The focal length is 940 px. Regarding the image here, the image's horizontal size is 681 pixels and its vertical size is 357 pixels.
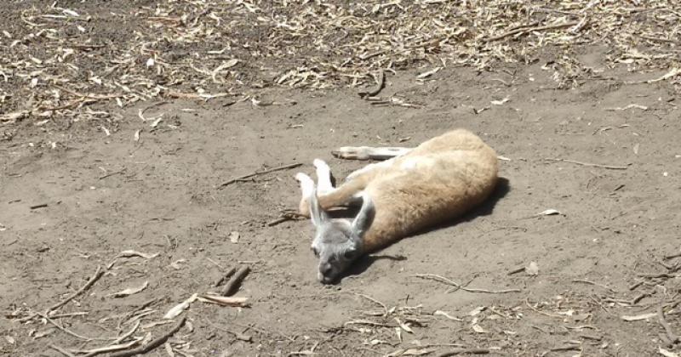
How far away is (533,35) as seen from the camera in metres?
10.1

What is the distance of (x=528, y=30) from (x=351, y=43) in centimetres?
191

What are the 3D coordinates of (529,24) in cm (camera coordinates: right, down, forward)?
(206, -168, 1026)

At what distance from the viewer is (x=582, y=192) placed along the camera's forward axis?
291 inches

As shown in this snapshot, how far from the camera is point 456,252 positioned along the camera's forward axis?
6.80 m

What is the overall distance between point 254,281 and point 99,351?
3.94 feet

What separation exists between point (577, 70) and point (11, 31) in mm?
6009

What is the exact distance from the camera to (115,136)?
865 centimetres

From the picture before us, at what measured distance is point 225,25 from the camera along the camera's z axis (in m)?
10.5

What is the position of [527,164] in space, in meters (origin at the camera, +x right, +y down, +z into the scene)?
(1.56, -0.12, 7.89)

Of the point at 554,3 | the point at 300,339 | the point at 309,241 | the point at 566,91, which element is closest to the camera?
the point at 300,339

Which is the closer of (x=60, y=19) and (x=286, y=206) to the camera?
(x=286, y=206)

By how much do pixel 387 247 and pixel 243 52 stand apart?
3806mm

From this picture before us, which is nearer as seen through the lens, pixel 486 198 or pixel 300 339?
pixel 300 339

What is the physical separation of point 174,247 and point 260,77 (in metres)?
3.06

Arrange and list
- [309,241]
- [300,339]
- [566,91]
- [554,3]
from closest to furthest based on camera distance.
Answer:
[300,339], [309,241], [566,91], [554,3]

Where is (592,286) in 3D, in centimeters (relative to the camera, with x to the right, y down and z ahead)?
(166, 72, 623)

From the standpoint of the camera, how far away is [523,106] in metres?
8.86

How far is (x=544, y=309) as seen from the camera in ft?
19.9

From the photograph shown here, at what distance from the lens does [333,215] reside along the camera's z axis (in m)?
7.62

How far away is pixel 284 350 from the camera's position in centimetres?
590

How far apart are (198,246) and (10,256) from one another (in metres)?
1.37

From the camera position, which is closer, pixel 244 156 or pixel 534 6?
pixel 244 156
